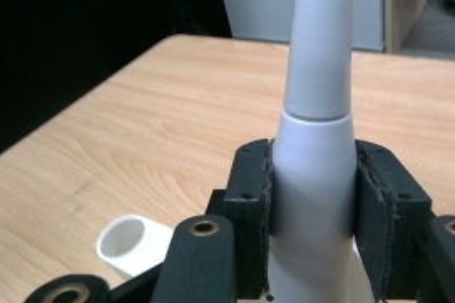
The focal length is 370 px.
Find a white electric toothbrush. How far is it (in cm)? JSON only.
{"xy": [315, 148], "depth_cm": 8.6}
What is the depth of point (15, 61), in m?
1.002
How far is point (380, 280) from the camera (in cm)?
7.8
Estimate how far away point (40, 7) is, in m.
1.031
